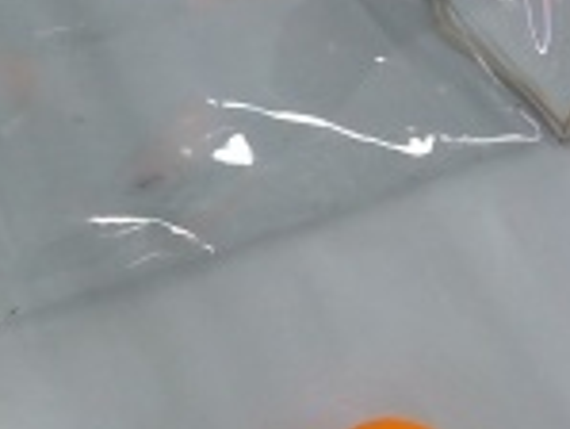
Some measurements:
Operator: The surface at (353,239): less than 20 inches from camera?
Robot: yes
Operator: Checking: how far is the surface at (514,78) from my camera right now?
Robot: 12.9 inches
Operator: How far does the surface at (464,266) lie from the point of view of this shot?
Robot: 11.3 inches
